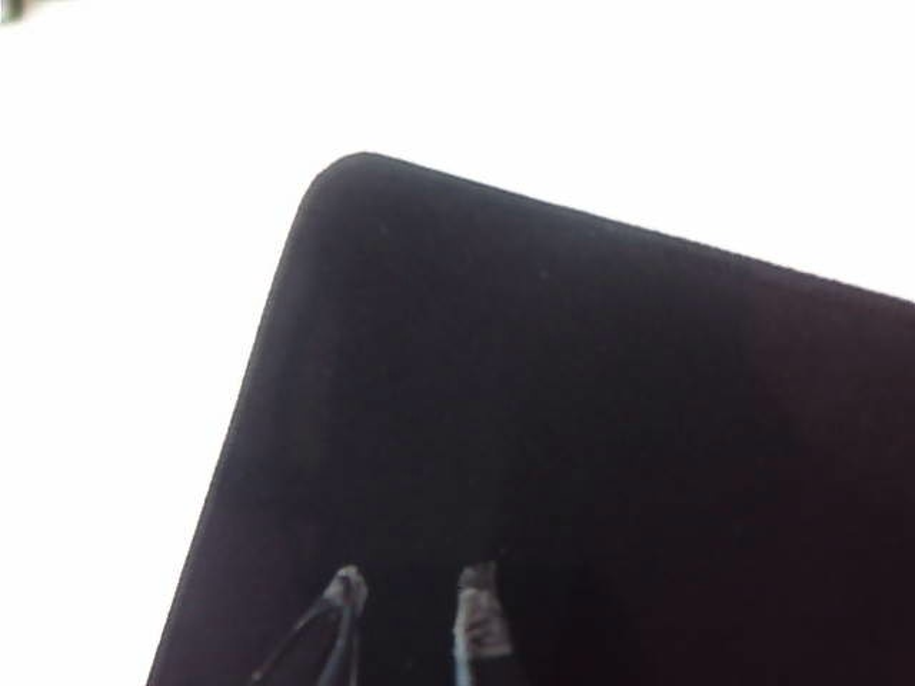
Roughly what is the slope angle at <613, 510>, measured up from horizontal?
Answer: 1°
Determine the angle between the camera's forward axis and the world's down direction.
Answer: 19°
